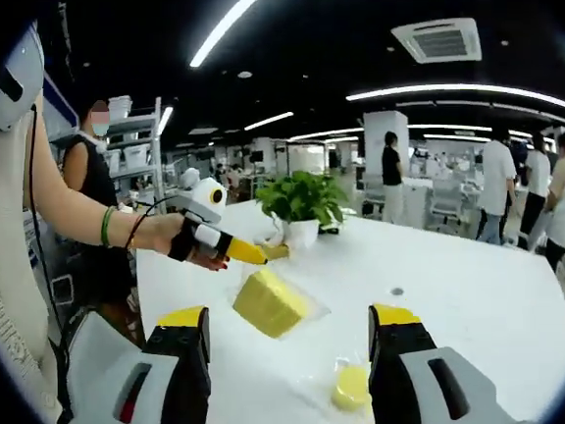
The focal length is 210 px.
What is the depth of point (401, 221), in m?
2.863
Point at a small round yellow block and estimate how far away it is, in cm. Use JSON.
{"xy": [344, 389], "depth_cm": 22.9}
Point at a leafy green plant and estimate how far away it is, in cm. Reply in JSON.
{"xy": [303, 196], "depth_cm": 76.2}
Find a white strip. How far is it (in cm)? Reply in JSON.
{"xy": [196, 60], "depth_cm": 184.5}
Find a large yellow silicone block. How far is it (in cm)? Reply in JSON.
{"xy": [266, 300], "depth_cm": 23.5}
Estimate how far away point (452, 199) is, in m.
2.332
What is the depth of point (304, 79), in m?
3.182
